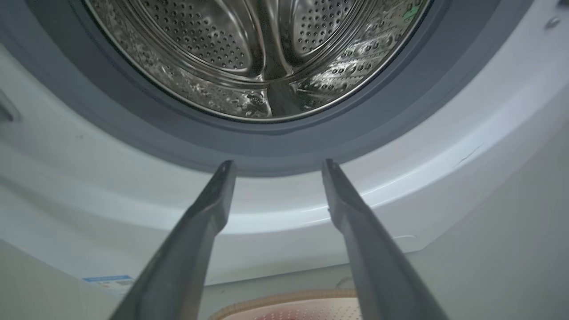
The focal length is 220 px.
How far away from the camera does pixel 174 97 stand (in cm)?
24.4

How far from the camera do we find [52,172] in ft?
0.607

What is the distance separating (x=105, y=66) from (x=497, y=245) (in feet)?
2.516

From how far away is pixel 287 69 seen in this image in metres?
0.552

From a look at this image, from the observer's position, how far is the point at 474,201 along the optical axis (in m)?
0.324

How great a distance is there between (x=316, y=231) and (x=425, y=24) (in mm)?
267

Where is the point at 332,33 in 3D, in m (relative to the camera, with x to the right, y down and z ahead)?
(0.115, -0.279, 0.504)

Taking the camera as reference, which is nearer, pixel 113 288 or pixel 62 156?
pixel 62 156

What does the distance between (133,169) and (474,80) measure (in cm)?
32.1

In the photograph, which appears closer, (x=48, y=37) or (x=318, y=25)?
(x=48, y=37)

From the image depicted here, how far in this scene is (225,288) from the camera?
0.423 metres

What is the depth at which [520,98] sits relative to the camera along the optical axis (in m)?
0.199

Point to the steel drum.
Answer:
(258, 53)

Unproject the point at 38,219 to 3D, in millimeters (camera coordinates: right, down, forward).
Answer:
(-238, 64, 204)

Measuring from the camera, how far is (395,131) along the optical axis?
0.215m

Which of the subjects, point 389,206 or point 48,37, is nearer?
point 48,37

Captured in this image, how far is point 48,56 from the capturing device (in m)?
0.126

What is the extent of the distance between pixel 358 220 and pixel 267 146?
17.4cm
